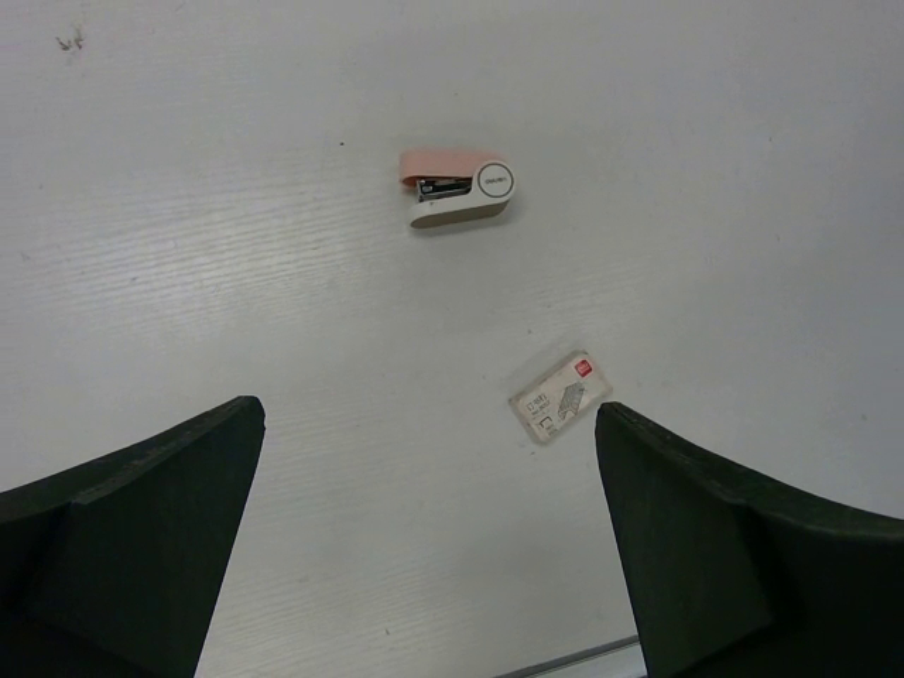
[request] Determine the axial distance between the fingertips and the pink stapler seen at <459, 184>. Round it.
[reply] 19 centimeters
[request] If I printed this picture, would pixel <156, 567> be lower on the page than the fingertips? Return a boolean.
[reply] True
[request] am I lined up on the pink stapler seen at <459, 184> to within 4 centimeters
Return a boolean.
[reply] False
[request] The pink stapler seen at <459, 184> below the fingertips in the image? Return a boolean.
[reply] False
